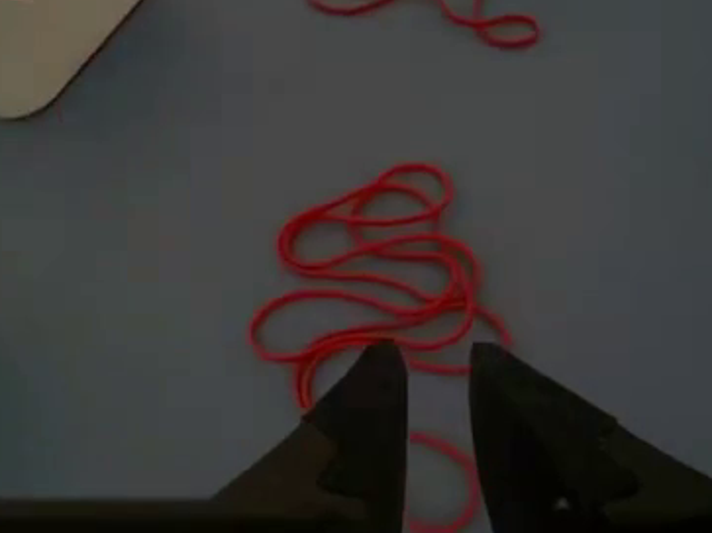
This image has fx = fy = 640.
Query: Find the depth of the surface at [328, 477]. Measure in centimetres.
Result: The camera is 6.2 cm from the surface at [328, 477].
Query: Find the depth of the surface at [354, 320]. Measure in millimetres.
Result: 242 mm, roughly.
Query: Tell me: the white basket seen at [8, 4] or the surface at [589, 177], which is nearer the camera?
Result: That would be the surface at [589, 177].
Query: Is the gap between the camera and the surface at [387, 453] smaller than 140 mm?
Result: Yes.
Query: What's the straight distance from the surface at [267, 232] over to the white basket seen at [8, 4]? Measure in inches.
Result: Close to 6.2 in.
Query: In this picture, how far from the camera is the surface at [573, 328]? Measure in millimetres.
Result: Estimated at 222 mm.
